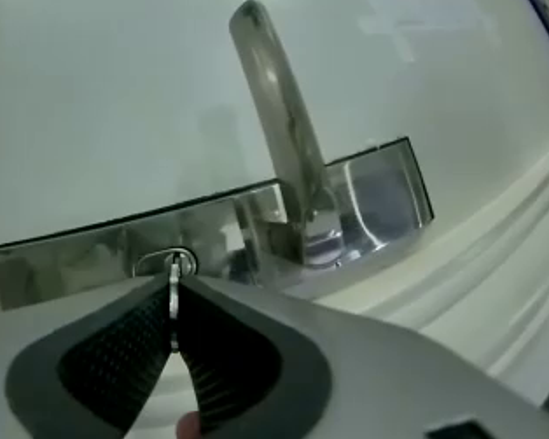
Prompt: distance from camera to pixel x=13, y=160? Measure in centimeters.
Response: 12.7

Prompt: I'd like the distance from the camera to pixel x=291, y=41. Measure in centimeters.
Response: 19.6

Prompt: what depth is pixel x=285, y=280 at
Measure in centimeters.
Response: 19.0

Prompt: how far away is pixel x=9, y=216 from the camera in this shot
Measure in centimeters.
Response: 13.0

Prompt: Give me the depth of pixel x=42, y=88. Measure in centimeters.
Response: 13.0

Prompt: From where this photo was taken, how far away is pixel x=107, y=278? Measure in centimeters.
Response: 15.1

Prompt: I'd like the distance from the camera to pixel x=55, y=118. Measure in centimeters.
Response: 13.7

